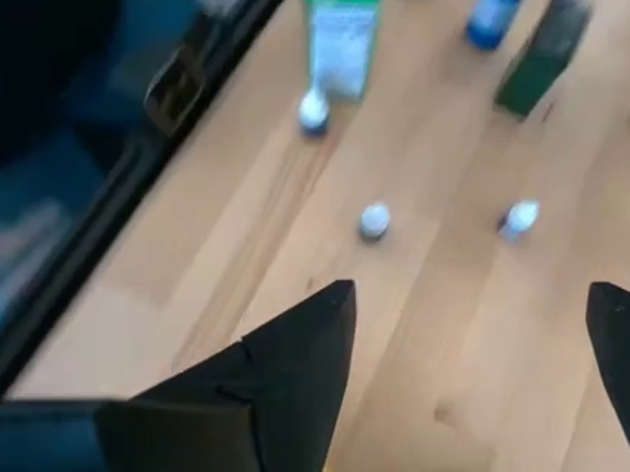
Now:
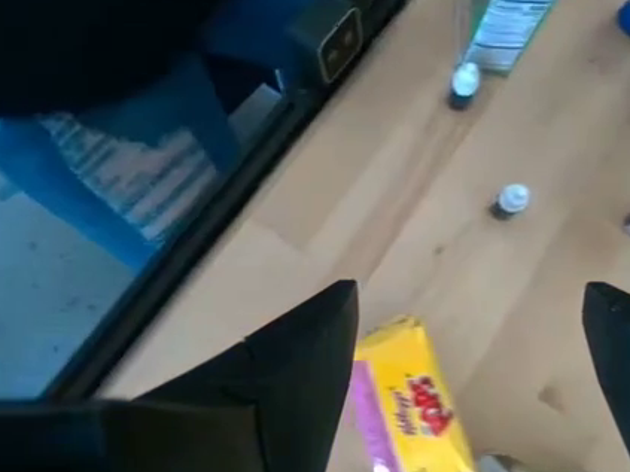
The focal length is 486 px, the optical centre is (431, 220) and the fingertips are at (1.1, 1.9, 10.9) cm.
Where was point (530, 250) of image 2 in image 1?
[405, 270]
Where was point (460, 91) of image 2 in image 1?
[308, 121]
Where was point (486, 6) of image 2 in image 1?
[314, 31]
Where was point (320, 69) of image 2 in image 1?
[151, 114]
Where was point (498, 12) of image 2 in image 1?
[327, 36]
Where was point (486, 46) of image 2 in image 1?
[329, 72]
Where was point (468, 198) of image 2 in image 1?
[335, 226]
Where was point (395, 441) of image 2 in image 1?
out of view
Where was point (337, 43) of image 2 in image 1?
[171, 87]
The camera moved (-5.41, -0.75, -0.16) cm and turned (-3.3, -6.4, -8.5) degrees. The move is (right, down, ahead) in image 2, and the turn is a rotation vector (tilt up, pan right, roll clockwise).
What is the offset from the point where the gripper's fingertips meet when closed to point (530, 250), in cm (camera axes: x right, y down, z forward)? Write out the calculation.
Match in image 1: (405, 270)
Lens distortion: small
With the camera's turn undone = (405, 270) rotated by (3.3, 6.4, 8.5) degrees = (454, 242)
Disparity in x = 454 − 530 = -76 px
Pixels from centre = 454 − 431 = 23 px
Depth = (focal length × move right − pixels from centre × move ahead) ÷ disparity = (486 × (-5.41) − 23 × (-0.16)) ÷ (-76) = (-2629.26 − (-3.68)) ÷ (-76) = -2625.58 ÷ (-76) = 34.5 cm
Right of the camera = (x − centre x) × depth ÷ focal length = (530 − 431) × 34.5 ÷ 486 = 7.0 cm
Down from the camera = (y − centre y) × depth ÷ focal length = (250 − 220) × 34.5 ÷ 486 = 2.1 cm
From the fingertips = (right, down, depth) − fingertips = (7.0, 2.1, 34.5) − (1.1, 1.9, 10.9) = (5.9, 0.2, 23.6) cm
Between the fingers? no
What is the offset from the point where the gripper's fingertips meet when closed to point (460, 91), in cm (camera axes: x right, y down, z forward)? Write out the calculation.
Match in image 1: (308, 121)
Lens distortion: small
With the camera's turn undone = (308, 121) rotated by (3.3, 6.4, 8.5) degrees = (381, 81)
Disparity in x = 381 − 460 = -79 px
Pixels from centre = 381 − 431 = -50 px
Depth = (focal length × move right − pixels from centre × move ahead) ÷ disparity = (486 × (-5.41) − (-50) × (-0.16)) ÷ (-79) = (-2629.26 − 8) ÷ (-79) = -2637.26 ÷ (-79) = 33.4 cm
Right of the camera = (x − centre x) × depth ÷ focal length = (460 − 431) × 33.4 ÷ 486 = 2.0 cm
Down from the camera = (y − centre y) × depth ÷ focal length = (91 − 220) × 33.4 ÷ 486 = -8.9 cm
From the fingertips = (right, down, depth) − fingertips = (2.0, -8.9, 33.4) − (1.1, 1.9, 10.9) = (0.9, -10.8, 22.5) cm
Between the fingers? no
